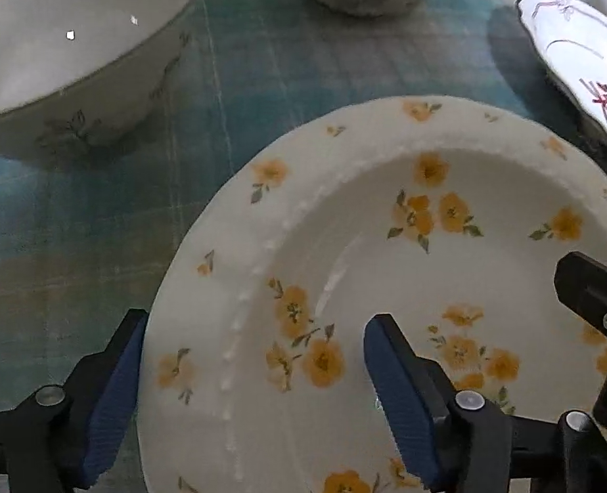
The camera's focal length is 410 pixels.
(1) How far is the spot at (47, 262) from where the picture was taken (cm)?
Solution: 13.6 centimetres
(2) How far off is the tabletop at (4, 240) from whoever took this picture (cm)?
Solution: 13.7 centimetres
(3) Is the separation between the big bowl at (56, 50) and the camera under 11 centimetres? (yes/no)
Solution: no
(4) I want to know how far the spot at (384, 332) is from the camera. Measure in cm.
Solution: 10.8 centimetres
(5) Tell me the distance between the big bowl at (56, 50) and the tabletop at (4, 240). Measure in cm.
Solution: 9.4 centimetres
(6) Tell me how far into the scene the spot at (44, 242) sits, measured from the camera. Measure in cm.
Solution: 13.9 centimetres
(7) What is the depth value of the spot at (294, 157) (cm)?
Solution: 12.8 centimetres
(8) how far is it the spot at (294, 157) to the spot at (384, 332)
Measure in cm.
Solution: 6.1 centimetres
